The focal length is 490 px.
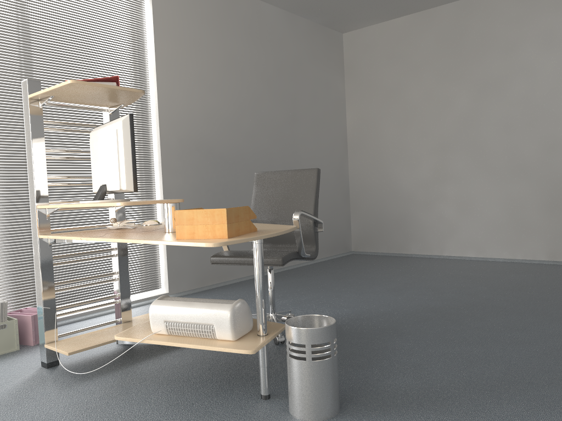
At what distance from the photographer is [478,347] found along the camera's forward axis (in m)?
2.66

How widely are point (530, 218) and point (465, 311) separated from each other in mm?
2387

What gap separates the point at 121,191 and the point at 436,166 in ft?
14.4

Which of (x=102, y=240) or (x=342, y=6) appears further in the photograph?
(x=342, y=6)

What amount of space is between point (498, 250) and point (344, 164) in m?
2.21

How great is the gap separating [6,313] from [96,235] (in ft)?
3.65

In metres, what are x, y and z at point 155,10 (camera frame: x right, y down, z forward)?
(-1.09, -1.75, 4.24)

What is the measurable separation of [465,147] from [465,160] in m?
0.16

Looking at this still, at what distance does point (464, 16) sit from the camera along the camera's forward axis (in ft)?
18.2

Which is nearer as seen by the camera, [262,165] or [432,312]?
[432,312]

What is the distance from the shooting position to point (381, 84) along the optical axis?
20.6 feet

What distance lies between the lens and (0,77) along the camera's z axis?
11.0 ft

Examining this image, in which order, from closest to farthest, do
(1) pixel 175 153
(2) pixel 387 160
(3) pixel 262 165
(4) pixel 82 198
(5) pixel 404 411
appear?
(5) pixel 404 411
(4) pixel 82 198
(1) pixel 175 153
(3) pixel 262 165
(2) pixel 387 160

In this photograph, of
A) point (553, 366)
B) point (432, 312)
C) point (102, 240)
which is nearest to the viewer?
point (102, 240)

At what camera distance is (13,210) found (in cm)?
339

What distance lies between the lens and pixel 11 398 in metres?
2.26

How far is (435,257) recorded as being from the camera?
5921 mm

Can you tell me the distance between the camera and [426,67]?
587 centimetres

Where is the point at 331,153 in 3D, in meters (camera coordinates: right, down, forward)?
(0.65, -0.74, 6.33)

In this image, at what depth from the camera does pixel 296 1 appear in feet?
17.6

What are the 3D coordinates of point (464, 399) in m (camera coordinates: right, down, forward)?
(0.76, 0.79, 2.02)

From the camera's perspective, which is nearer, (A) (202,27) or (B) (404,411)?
(B) (404,411)

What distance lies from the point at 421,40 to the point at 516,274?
2997 mm
